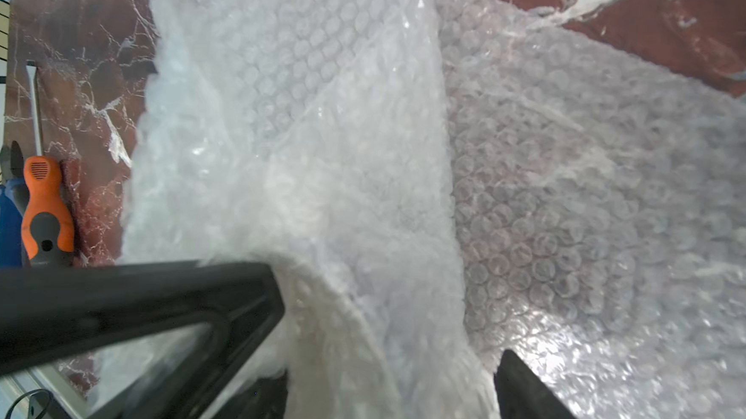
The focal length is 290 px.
in-plane offset from the gripper axis to the bubble wrap at pixel (625,188): 9 cm to the right, 4 cm up.
lateral move to align with the orange-handled screwdriver: 31 cm to the left.
forward reach from the fingertips to the orange-handled screwdriver: 15 cm.
